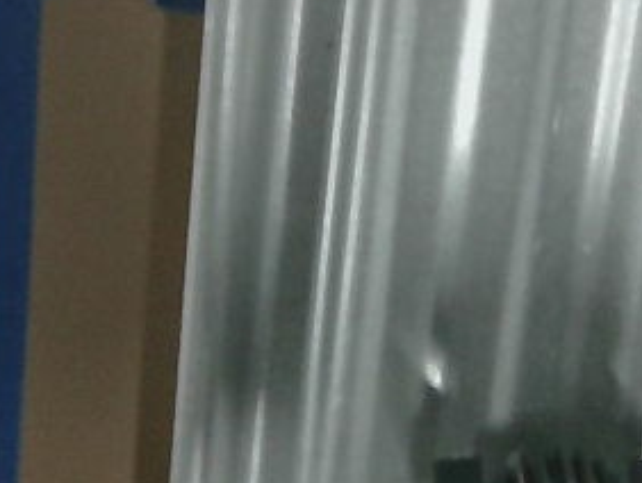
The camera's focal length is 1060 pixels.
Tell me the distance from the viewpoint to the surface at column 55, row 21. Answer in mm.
about 154mm
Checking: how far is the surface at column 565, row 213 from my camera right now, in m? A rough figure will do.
about 0.15m
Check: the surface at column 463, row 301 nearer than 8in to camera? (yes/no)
yes
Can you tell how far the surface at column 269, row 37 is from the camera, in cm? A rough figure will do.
about 14cm
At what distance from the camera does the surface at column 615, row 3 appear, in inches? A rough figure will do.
about 6in
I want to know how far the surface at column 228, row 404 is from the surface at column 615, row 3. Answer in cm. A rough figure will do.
about 8cm
